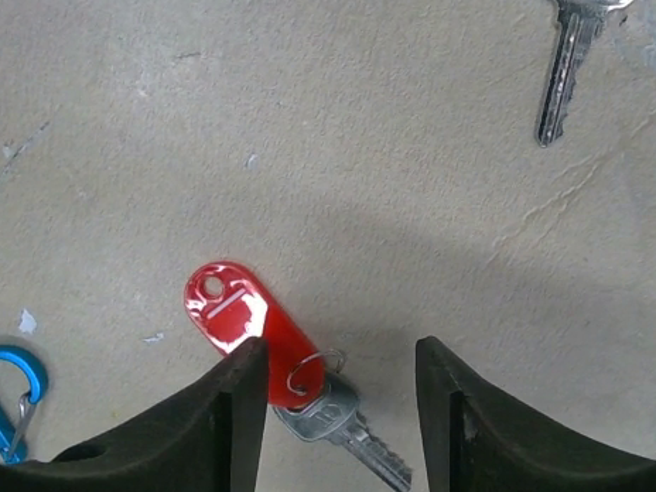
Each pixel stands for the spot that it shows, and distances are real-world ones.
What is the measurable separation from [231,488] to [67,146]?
0.101 m

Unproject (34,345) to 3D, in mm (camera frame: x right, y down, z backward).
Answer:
(-86, 29, -163)

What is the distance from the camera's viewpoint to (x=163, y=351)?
16.2 cm

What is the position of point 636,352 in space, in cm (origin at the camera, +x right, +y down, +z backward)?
(9.1, 3.1, -15.8)

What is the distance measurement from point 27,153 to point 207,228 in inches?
1.98

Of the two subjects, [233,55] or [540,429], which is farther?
[233,55]

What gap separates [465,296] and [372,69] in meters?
0.066

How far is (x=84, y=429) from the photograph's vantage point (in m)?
0.169

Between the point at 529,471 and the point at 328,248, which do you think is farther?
the point at 328,248

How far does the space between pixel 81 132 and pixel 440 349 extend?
107 millimetres

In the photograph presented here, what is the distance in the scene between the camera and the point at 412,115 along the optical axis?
0.473 feet

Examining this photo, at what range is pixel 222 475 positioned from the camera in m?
0.089

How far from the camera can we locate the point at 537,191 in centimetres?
14.8

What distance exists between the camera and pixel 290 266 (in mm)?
155

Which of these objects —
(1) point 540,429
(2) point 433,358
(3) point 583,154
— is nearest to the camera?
(1) point 540,429

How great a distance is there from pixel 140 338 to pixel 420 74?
0.106m

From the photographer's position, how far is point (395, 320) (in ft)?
0.517

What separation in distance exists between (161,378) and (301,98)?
0.295ft

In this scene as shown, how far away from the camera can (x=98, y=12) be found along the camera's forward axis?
141 mm

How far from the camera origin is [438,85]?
142mm

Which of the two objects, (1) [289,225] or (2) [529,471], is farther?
(1) [289,225]

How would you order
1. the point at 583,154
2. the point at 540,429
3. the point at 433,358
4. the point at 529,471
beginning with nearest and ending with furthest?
the point at 529,471
the point at 540,429
the point at 433,358
the point at 583,154

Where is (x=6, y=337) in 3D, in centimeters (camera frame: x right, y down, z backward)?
(-9.4, 2.7, -16.2)
